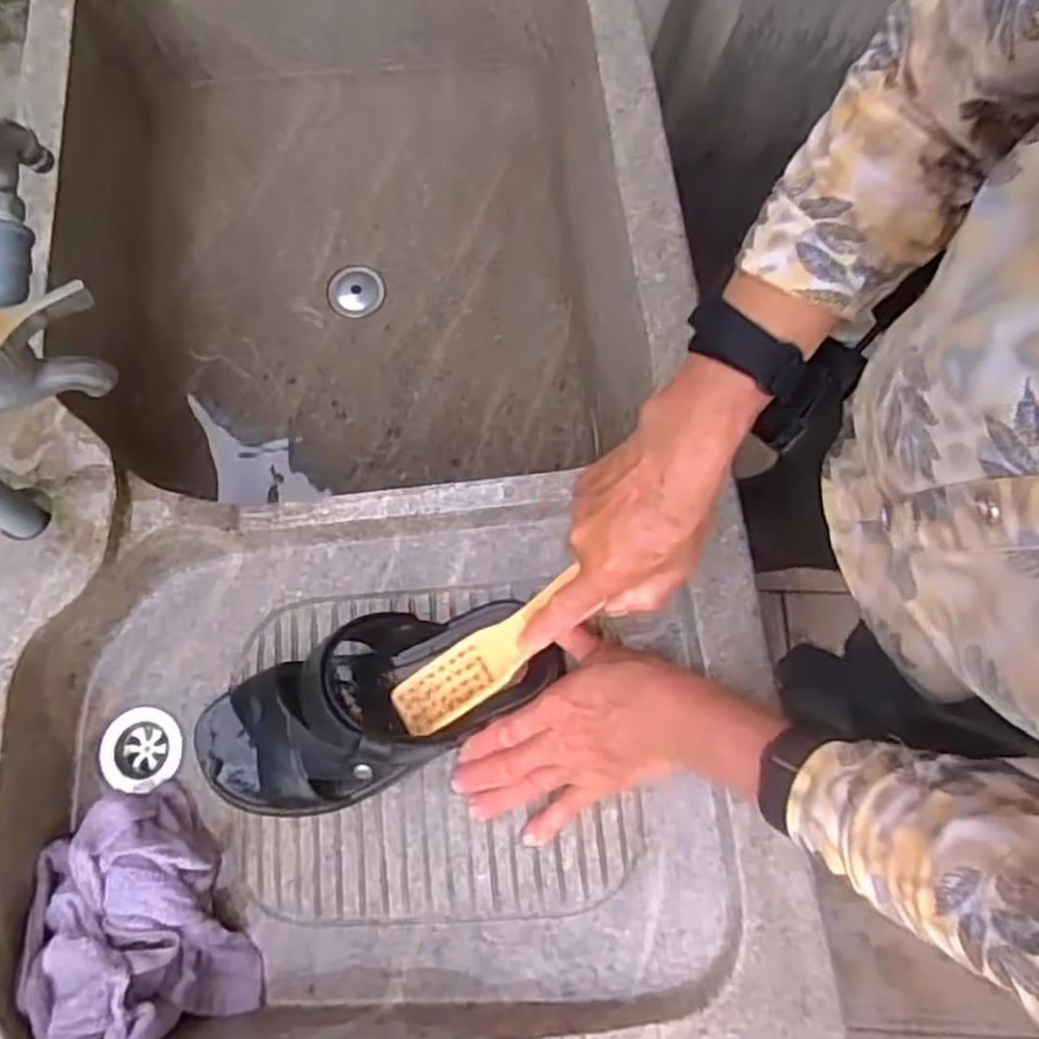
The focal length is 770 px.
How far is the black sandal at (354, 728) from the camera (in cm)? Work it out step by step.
Endpoints: (205, 779), (523, 603)
Actual span ≈ 24.7 cm
Span in the image = sqrt((523 - 205)^2 + (779 - 603)^2) = 363 px
Depth = focal length * actual span / span in the image = 770 * 24.7 / 363 = 52.4 cm
